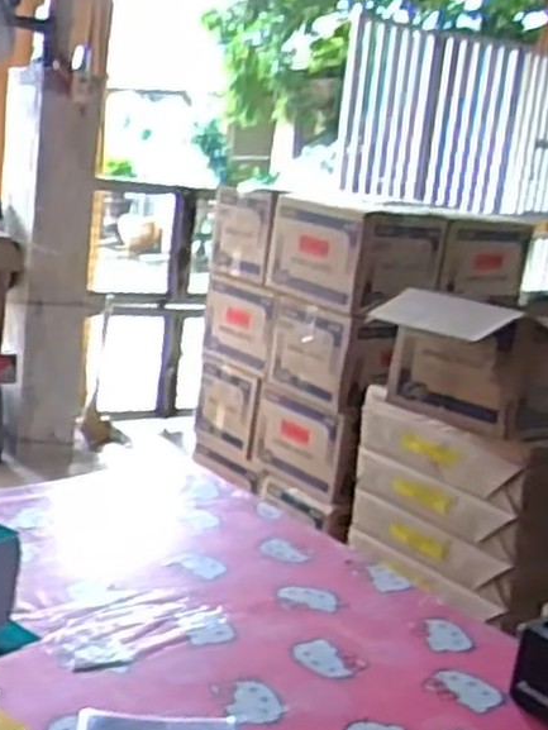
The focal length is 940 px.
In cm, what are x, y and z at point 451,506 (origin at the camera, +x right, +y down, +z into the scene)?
(46.8, 37.9, 254.5)

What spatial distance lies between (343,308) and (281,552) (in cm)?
139.6

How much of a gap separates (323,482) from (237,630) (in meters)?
1.799

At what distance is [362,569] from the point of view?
1353mm

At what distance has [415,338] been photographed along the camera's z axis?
2.298 meters

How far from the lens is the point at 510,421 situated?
2216 millimetres

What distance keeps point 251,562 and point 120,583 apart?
0.702ft

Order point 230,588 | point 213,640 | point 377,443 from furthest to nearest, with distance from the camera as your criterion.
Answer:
point 377,443, point 230,588, point 213,640

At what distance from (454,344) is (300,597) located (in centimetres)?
111.4

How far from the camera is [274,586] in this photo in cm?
126.1

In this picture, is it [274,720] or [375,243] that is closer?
[274,720]

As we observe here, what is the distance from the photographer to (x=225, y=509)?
1.487 meters

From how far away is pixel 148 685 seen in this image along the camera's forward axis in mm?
971

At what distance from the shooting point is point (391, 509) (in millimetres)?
2708

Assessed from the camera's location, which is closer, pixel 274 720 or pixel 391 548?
pixel 274 720

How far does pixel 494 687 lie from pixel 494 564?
4.653ft

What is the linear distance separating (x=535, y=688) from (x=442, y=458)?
153.4 centimetres

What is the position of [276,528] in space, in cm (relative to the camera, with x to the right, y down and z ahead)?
(0.3, 25.3, 145.2)

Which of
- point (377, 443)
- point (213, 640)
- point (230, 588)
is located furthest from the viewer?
point (377, 443)

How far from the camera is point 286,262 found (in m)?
2.846

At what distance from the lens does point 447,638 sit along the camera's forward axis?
3.904ft

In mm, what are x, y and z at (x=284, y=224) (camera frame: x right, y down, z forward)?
(27, -423, 2845)

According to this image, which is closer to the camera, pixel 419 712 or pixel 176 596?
pixel 419 712
